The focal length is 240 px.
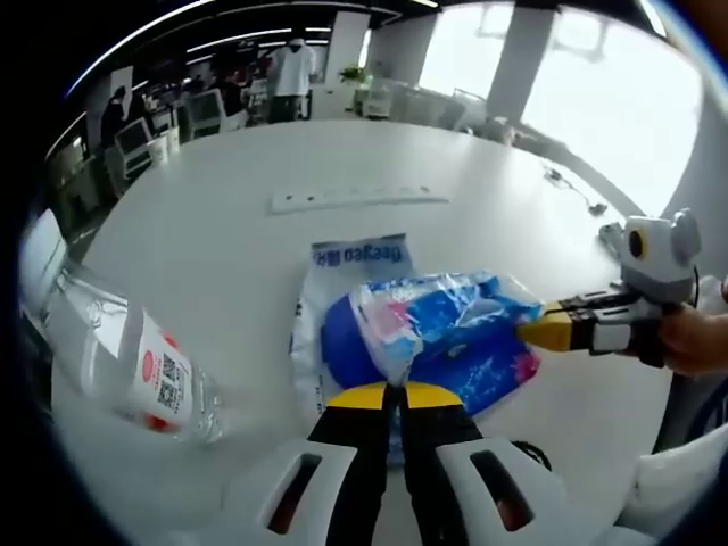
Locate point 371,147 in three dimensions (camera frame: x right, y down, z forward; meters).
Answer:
(-0.041, -0.329, 0.531)

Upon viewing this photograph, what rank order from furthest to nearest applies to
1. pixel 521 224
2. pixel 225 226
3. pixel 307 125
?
pixel 307 125
pixel 521 224
pixel 225 226

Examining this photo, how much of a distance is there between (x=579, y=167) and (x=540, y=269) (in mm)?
2100

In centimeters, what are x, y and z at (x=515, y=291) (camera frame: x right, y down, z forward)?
(10.8, 0.9, 18.5)

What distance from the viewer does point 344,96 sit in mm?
2247

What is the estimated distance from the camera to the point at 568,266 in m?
0.34

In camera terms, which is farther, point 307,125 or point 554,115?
point 554,115

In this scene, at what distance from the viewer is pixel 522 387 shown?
0.19 metres

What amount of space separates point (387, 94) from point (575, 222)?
2.75 meters

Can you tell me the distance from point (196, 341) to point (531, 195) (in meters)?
0.74

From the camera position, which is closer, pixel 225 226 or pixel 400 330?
pixel 400 330

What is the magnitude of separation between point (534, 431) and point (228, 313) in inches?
11.98

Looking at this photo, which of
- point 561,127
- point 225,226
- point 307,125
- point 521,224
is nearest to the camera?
point 225,226

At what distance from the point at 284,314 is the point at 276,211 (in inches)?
6.76

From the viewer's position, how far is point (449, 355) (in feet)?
0.50

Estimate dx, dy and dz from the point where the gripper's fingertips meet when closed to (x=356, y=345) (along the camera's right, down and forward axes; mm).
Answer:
(-20, -3, 48)

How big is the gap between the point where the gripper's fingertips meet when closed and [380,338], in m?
0.02

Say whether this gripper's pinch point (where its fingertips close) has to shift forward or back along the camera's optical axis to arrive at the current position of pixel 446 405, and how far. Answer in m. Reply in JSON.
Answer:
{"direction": "back", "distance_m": 0.043}

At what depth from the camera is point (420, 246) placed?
11.69 inches

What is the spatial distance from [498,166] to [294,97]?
233.1 centimetres

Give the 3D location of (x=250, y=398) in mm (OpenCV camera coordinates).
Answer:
(-105, 90, 147)

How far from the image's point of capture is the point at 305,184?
1.171ft

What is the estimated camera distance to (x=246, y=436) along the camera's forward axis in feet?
0.41

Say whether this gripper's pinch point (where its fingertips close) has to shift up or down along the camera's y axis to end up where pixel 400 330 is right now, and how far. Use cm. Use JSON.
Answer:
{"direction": "up", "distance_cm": 2.3}

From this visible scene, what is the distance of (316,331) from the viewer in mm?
188

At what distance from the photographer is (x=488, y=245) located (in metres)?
0.33

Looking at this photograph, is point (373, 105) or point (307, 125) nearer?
point (307, 125)
